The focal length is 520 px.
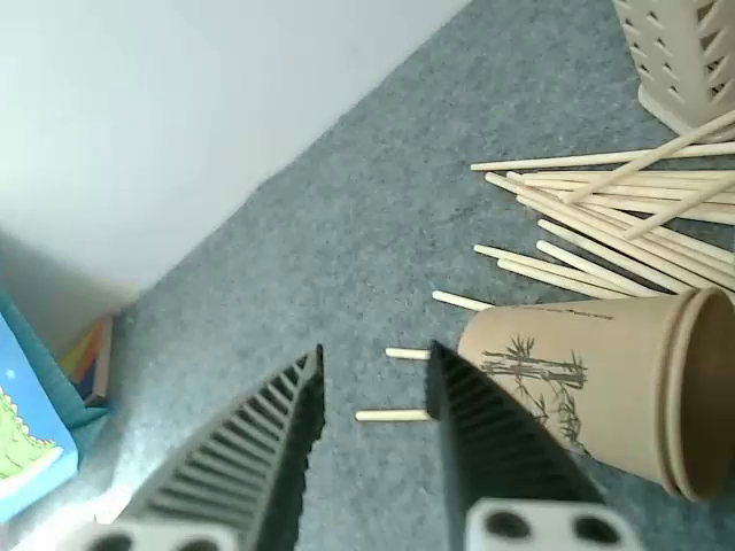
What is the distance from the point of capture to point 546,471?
0.281ft

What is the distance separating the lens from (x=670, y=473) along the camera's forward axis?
167 mm

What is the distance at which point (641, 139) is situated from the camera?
11.80 inches

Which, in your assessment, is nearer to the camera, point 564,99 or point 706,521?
point 706,521

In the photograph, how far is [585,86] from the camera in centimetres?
34.6

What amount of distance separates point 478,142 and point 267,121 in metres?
0.22

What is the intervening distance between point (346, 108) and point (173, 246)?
0.23 meters

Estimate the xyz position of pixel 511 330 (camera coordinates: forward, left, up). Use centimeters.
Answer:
(21.9, -6.2, -2.3)

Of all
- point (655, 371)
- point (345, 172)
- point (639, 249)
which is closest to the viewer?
point (655, 371)

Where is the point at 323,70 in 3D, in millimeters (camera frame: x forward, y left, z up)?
(491, 40, 194)

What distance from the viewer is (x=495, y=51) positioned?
0.42 m

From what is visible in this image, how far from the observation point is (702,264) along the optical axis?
241mm

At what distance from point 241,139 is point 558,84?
29.5cm

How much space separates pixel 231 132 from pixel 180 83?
0.06 metres

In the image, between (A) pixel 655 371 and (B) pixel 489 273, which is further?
(B) pixel 489 273

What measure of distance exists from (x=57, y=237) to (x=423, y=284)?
388 mm

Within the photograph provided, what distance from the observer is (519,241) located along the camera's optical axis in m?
0.31

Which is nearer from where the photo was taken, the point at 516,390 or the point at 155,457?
the point at 516,390

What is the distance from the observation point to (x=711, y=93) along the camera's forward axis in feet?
0.81

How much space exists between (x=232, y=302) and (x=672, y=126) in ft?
1.17

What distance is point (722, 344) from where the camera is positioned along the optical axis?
182 millimetres

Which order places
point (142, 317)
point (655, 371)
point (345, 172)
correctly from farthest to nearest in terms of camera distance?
point (142, 317), point (345, 172), point (655, 371)

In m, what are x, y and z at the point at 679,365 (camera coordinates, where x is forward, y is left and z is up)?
(0.162, -0.098, -0.028)
